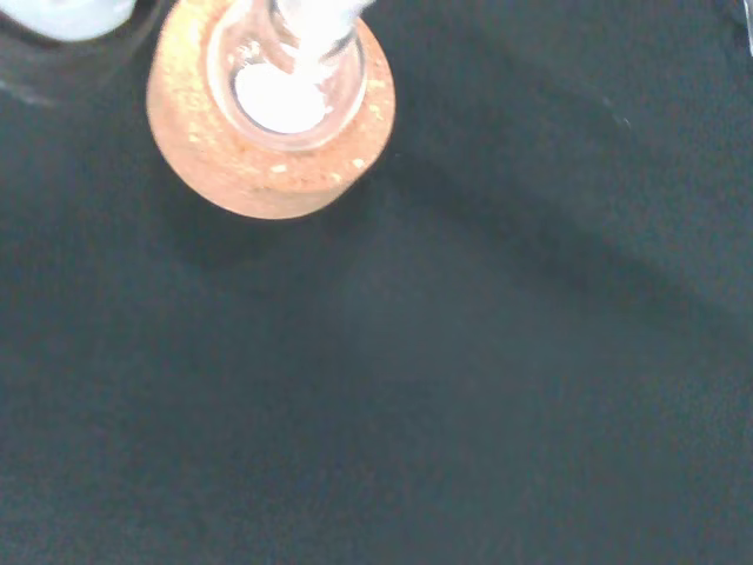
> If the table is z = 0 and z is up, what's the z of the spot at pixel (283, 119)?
roughly 1.3 inches
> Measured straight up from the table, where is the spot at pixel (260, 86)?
roughly 1.4 inches
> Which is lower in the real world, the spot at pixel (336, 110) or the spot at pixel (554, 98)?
the spot at pixel (554, 98)
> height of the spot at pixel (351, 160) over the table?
roughly 1.2 inches
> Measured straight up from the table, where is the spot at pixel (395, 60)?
roughly 0.0 inches
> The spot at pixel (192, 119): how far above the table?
roughly 1.1 inches
